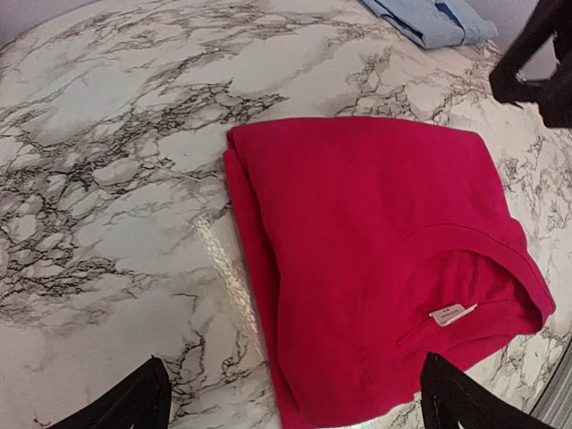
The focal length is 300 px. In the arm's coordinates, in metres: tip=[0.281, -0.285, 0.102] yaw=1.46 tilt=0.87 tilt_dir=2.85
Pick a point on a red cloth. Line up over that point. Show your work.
Red cloth: at (376, 225)
Spot straight below the gripper: (264, 363)
Offset right in the image ≈ 0.071 m
Offset up in the image ≈ 0.087 m
Image right, in the arm's axes = (cos(yaw), sin(yaw)) = (cos(1.46), sin(1.46)) = (0.111, 0.994)
Image up, in the arm's axes = (-sin(yaw), cos(yaw)) = (-0.994, 0.111)
Move = offset right · image right + offset up · image up = 0.071 · (0.111, 0.994) + 0.087 · (-0.994, 0.111) = (-0.079, 0.080) m
New position = tip + move = (0.281, -0.285) + (-0.079, 0.080) = (0.202, -0.205) m
Distance to move = √((-0.079)² + 0.080²) = 0.112 m
Already lined up (within 0.02 m)? 0.112 ≥ 0.02, so no
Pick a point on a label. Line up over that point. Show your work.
Label: at (450, 315)
Spot straight below the gripper: (264, 363)
Offset right in the image ≈ 0.127 m
Offset up in the image ≈ 0.024 m
Image right, in the arm's axes = (cos(yaw), sin(yaw)) = (cos(1.46), sin(1.46)) = (0.111, 0.994)
Image up, in the arm's axes = (-sin(yaw), cos(yaw)) = (-0.994, 0.111)
Move = offset right · image right + offset up · image up = 0.127 · (0.111, 0.994) + 0.024 · (-0.994, 0.111) = (-0.010, 0.129) m
New position = tip + move = (0.281, -0.285) + (-0.010, 0.129) = (0.271, -0.156) m
Distance to move = √((-0.010)² + 0.129²) = 0.129 m
Already lined up (within 0.02 m)? 0.129 ≥ 0.02, so no
